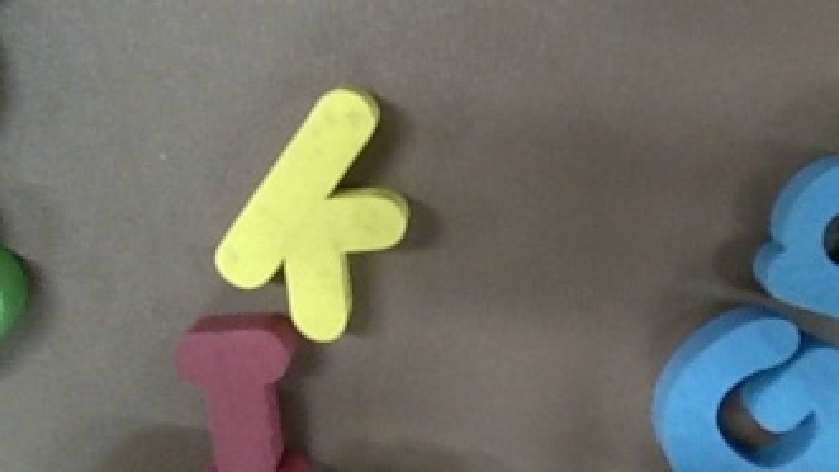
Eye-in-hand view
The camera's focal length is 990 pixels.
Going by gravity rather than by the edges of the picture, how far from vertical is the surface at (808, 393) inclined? Around 86°.
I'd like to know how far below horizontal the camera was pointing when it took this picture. Around 77°.
